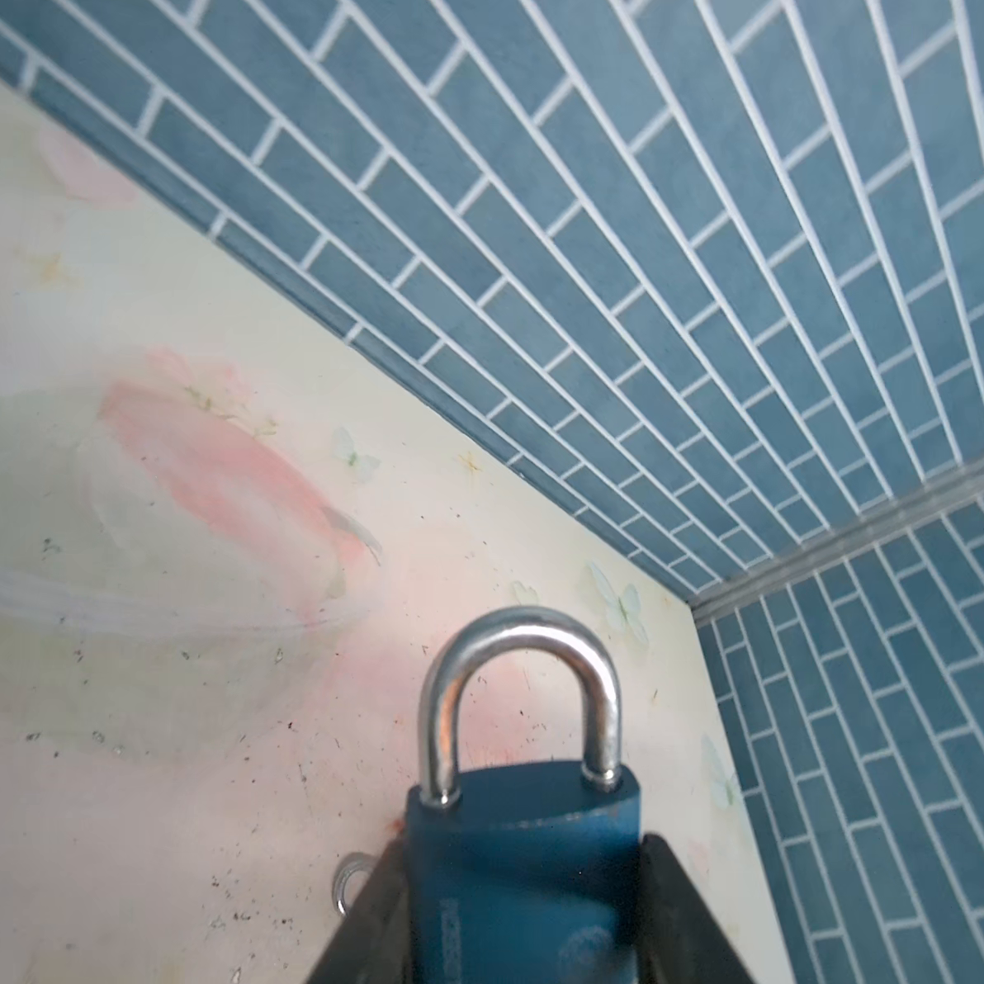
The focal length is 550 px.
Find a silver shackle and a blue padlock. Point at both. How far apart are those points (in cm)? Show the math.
Silver shackle: at (527, 626), depth ≈ 8.3 cm
Blue padlock: at (522, 839), depth ≈ 8.0 cm
Difference in the image plane ≈ 2.8 cm
Depth difference = 8.3 - 8.0 = 0.3 cm
Straight-line distance = √(difference in the image plane² + depth difference²) = √(2.8² + 0.3²) = 2.8 cm
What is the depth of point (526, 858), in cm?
8.0
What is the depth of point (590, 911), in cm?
8.2
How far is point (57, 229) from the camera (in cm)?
32.5
